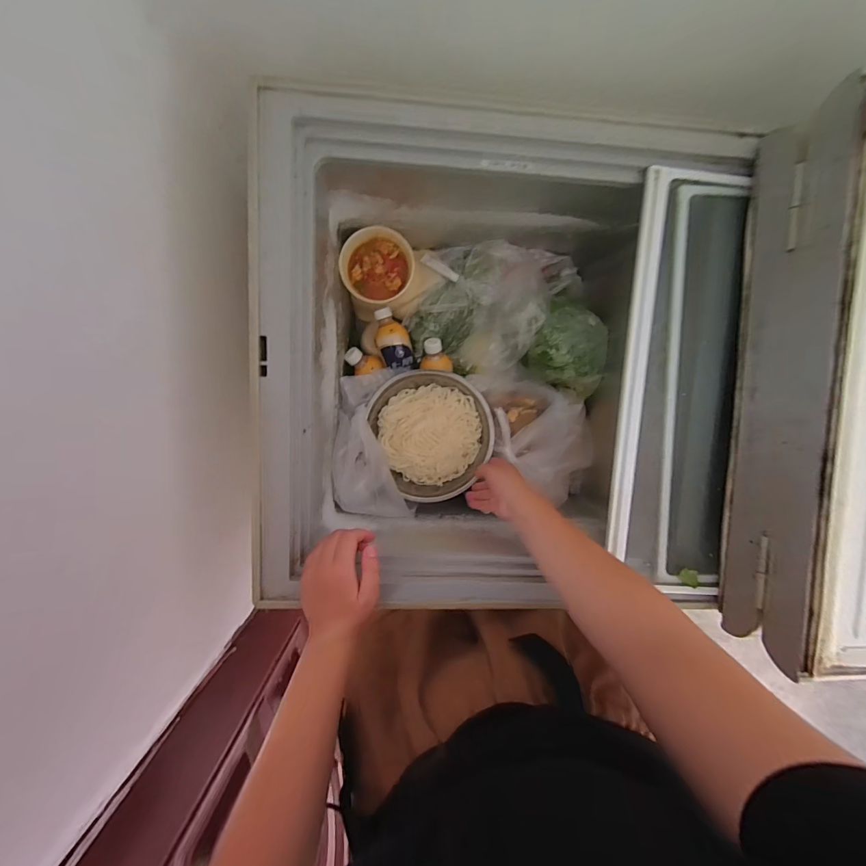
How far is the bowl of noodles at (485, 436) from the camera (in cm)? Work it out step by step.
Edges: (431, 370), (431, 503)
Physical span ≈ 23.3 cm
Span in the image = 503 - 370 = 133 px
Focal length ≈ 390 px
Distance = focal length × physical span / span in the image = 390 × 23.3 / 133 = 68.3 cm
